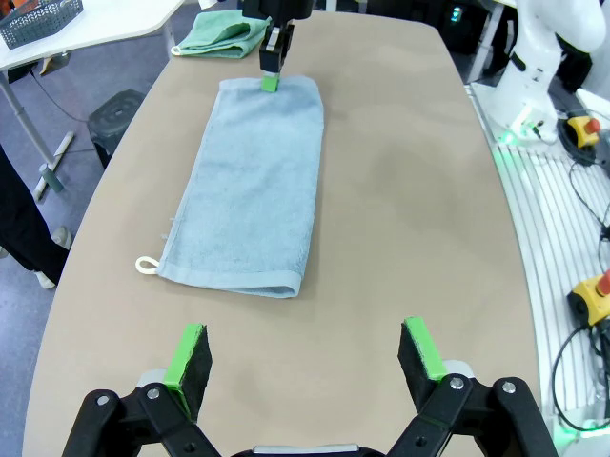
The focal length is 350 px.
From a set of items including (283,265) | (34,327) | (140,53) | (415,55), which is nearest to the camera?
(283,265)

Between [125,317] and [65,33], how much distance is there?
102.4 centimetres

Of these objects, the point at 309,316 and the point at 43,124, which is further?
the point at 43,124

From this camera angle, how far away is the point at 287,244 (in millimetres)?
394

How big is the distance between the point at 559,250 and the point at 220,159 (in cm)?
65.0

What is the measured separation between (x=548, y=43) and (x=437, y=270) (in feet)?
1.959

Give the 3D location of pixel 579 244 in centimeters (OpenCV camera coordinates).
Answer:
(58.6, 1.9, 56.6)

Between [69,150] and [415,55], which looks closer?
[415,55]

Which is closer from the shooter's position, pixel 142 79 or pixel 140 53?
pixel 142 79

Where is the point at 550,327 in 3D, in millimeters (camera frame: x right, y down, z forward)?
(432, 160, 478)

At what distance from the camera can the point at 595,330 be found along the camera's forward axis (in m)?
0.451

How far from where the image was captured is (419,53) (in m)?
0.639

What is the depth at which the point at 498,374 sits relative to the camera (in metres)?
0.317

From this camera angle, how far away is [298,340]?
0.341 metres

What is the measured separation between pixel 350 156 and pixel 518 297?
0.962ft

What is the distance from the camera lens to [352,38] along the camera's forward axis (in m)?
0.662

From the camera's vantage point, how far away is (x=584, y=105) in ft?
2.523

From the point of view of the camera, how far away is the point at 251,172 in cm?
45.0

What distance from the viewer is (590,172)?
676 mm

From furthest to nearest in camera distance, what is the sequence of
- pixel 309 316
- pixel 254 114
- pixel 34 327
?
pixel 34 327 → pixel 254 114 → pixel 309 316

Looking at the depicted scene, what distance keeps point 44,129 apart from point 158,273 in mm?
2269

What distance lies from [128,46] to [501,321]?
3.057 meters

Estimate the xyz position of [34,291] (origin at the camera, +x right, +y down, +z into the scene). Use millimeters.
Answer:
(-1263, 266, 1262)
